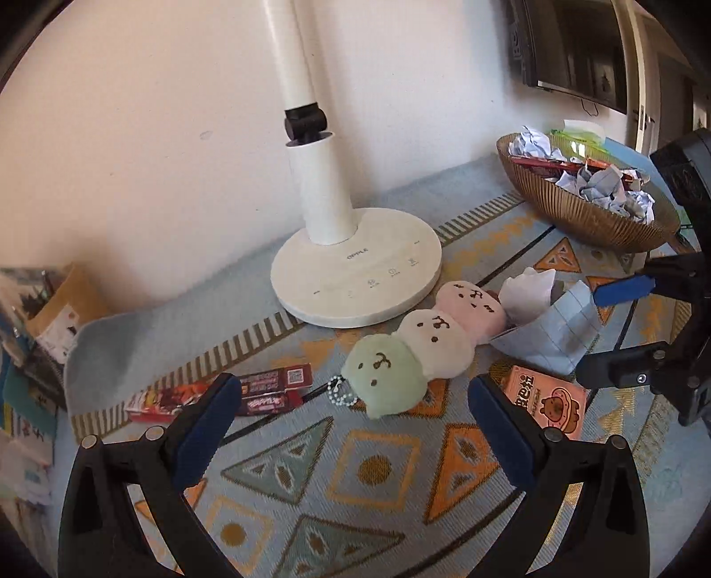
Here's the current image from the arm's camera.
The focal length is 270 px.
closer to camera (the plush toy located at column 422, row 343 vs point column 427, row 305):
the plush toy located at column 422, row 343
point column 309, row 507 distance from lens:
11.9 centimeters
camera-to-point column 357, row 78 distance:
23.7 centimeters
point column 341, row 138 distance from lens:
27.6 centimeters
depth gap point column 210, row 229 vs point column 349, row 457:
12.4 centimeters
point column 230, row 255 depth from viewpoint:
29.1 centimeters
